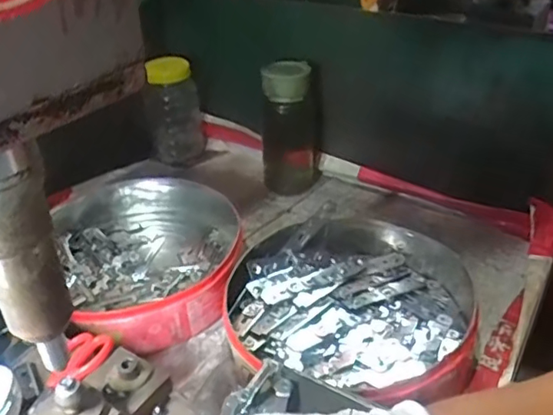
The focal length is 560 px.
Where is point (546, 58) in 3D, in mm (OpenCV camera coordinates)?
(320, -176, 660)

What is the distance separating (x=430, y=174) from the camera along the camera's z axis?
94.6 cm

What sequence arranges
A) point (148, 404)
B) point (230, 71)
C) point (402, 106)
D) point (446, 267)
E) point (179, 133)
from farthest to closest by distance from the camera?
1. point (230, 71)
2. point (179, 133)
3. point (402, 106)
4. point (446, 267)
5. point (148, 404)

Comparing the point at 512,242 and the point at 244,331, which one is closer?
the point at 244,331

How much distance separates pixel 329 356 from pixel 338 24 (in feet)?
1.43

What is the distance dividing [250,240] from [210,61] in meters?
0.54

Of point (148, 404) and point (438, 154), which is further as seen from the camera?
point (438, 154)

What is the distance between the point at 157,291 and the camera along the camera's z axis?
632 millimetres

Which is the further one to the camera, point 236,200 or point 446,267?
point 236,200

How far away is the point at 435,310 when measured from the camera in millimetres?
591

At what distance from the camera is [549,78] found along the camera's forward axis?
0.72 metres

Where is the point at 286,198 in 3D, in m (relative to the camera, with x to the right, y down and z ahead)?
(0.014, -0.013, 0.798)

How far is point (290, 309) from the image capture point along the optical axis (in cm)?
56.8

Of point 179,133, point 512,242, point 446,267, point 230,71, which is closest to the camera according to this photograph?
point 446,267

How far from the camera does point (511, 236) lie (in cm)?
71.2

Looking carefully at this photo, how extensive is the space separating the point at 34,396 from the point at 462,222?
1.823ft

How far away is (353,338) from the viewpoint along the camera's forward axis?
0.55 metres

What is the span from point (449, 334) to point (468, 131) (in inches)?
14.08

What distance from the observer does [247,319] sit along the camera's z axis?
551 millimetres

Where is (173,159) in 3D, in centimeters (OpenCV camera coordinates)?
(-16.3, -7.6, 87.8)

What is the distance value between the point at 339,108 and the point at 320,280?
36.4 cm

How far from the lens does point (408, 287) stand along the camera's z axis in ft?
2.03

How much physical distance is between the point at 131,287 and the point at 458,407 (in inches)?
17.75
